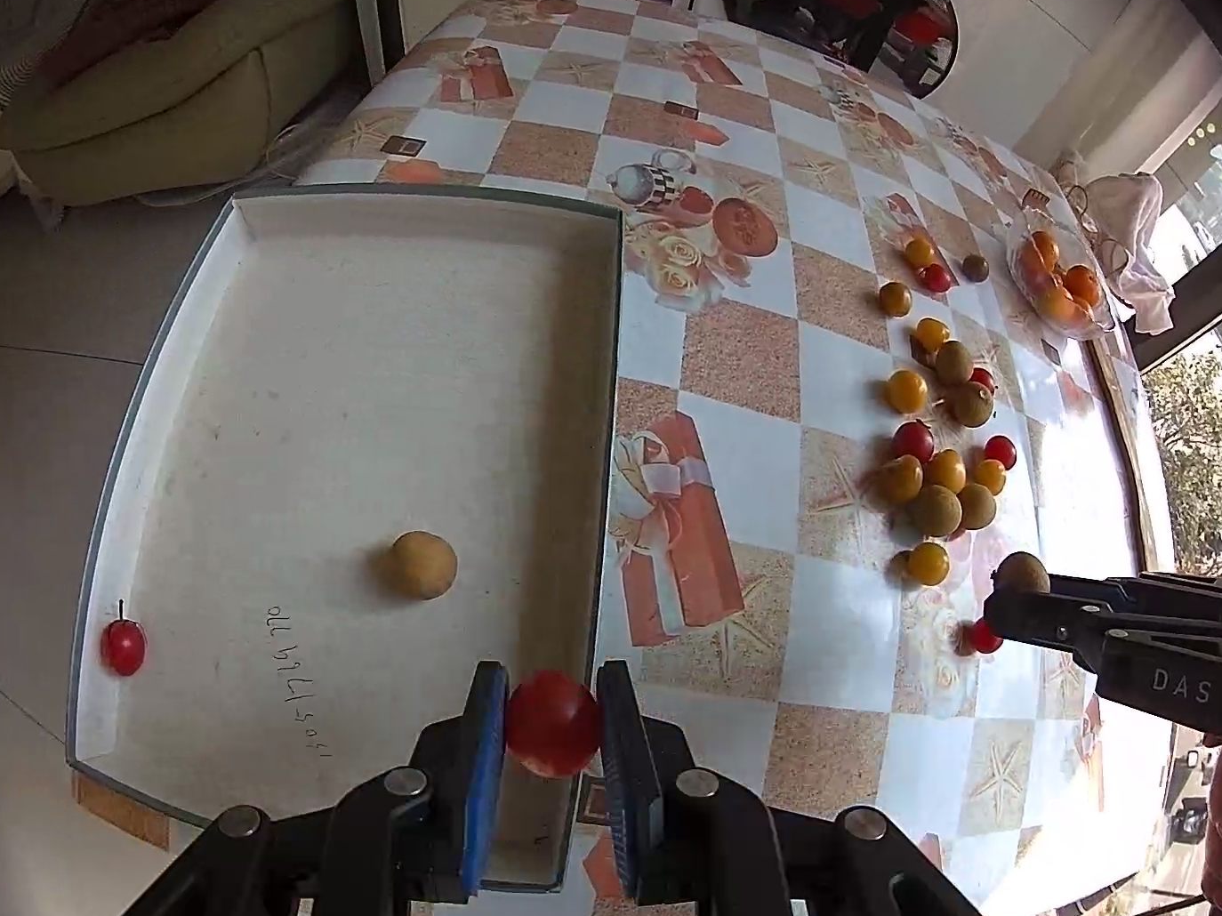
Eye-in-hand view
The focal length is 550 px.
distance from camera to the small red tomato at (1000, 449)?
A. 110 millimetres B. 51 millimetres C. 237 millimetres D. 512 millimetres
C
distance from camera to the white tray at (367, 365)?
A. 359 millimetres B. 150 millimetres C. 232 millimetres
C
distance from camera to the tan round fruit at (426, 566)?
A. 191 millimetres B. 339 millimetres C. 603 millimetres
A
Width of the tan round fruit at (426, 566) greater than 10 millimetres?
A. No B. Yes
B
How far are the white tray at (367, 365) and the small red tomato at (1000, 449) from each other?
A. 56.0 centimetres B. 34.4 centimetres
B
